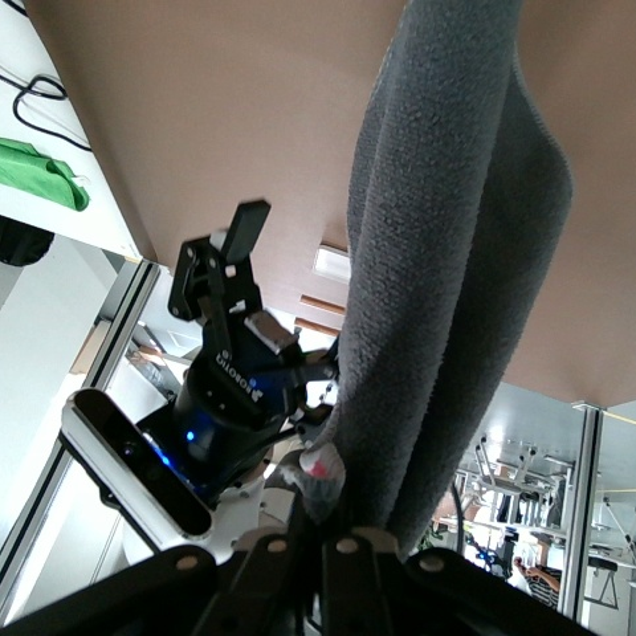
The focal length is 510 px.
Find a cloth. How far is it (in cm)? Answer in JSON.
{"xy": [460, 198], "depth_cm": 13.5}
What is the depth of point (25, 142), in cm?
85.4
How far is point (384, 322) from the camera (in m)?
0.141
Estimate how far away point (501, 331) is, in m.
0.159
